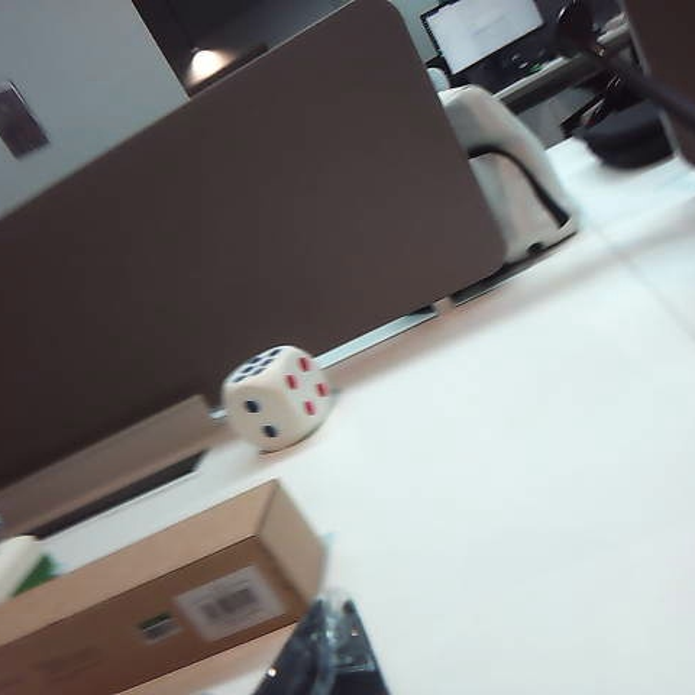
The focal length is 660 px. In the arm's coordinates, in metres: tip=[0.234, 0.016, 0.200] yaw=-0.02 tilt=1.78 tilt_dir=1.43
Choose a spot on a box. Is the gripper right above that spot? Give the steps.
Box: pixel (142, 600)
Where the gripper would land: below the image
Offset right in the image ≈ -0.235 m
Offset up in the image ≈ 0.268 m
Image right, in the arm's axes = (cos(yaw), sin(yaw)) = (cos(-0.02), sin(-0.02)) = (1.000, -0.020)
Image up, in the arm's axes = (-sin(yaw), cos(yaw)) = (0.020, 1.000)
Move = offset right * image right + offset up * image up = -0.235 * (1.000, -0.020) + 0.268 * (0.020, 1.000) = (-0.230, 0.273) m
Goal = tip + move = (0.234, 0.016) + (-0.230, 0.273) = (0.004, 0.289) m
Length of the move = sqrt((-0.230)^2 + 0.273^2) = 0.357 m
Lined up (within 0.02 m)? 0.357 >= 0.02, so no
